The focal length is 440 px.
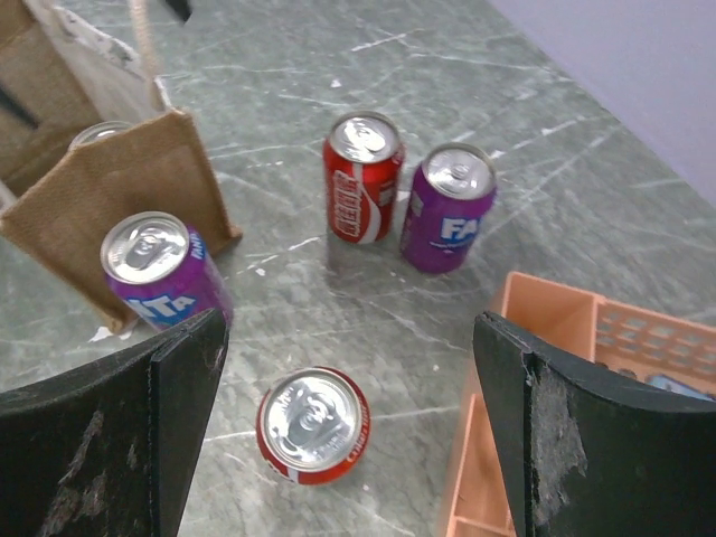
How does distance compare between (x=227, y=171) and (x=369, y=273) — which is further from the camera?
(x=227, y=171)

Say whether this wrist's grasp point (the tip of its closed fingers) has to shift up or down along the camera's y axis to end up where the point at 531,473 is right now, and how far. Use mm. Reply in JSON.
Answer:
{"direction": "down", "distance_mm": 31}

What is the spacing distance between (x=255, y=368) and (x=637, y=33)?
511mm

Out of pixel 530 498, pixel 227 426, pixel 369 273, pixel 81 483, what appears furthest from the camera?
pixel 369 273

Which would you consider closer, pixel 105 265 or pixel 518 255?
pixel 105 265

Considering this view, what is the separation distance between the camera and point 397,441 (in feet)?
1.12

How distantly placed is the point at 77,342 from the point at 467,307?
1.101 feet

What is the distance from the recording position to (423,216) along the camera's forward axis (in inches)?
13.26

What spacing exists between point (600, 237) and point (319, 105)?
33.5 centimetres

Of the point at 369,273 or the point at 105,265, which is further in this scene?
the point at 369,273

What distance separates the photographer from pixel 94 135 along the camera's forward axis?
12.78 inches

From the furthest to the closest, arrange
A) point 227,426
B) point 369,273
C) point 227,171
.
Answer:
1. point 227,171
2. point 369,273
3. point 227,426

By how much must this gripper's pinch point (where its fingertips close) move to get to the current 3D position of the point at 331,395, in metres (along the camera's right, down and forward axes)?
(-0.016, 0.056, 0.096)

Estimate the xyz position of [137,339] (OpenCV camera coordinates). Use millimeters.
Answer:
(-194, 63, 370)

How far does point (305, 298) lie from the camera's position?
394 millimetres

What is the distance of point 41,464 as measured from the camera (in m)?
0.06

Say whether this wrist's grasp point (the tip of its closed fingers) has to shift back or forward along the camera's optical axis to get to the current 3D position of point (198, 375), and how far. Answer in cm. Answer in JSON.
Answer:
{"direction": "back", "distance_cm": 2.9}

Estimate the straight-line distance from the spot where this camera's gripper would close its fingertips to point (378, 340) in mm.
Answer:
235

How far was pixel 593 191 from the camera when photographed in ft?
1.52

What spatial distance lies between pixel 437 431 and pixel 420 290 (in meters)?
0.12

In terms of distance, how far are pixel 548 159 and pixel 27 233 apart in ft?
1.54

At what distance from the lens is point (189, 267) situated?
28.5cm

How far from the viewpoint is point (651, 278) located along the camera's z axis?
420mm

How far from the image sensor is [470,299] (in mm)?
401

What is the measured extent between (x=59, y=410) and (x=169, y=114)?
10.23 inches

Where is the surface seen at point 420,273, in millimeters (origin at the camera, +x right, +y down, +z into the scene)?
(50, 8, 410)

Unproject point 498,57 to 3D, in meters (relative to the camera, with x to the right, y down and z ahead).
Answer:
(0.169, -0.266, 0.560)
